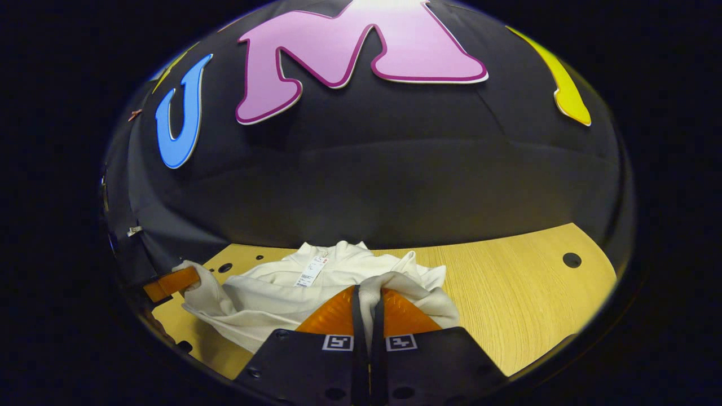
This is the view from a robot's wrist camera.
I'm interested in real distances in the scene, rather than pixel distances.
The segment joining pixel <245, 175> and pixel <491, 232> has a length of 49.5 centimeters.
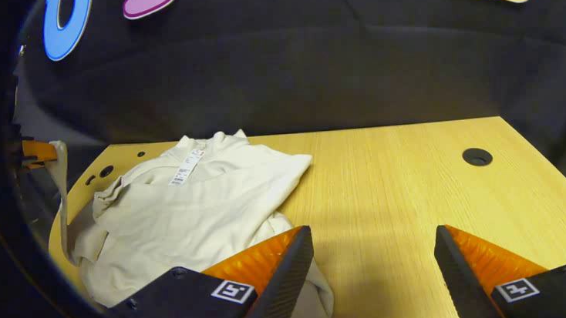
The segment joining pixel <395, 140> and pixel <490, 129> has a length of 19.7 centimeters.
